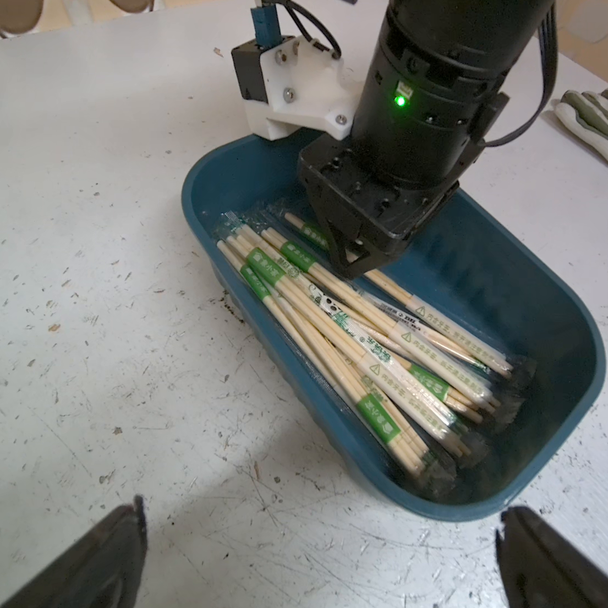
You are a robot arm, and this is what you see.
Query: Estimate the left/right move needed to align the gripper with the dark teal storage box located at x=466, y=266. Round it.
Result: It's 11 cm to the right.
Query: After going 30 cm forward, am I still short of the dark teal storage box located at x=466, y=266? (yes/no)
Result: No.
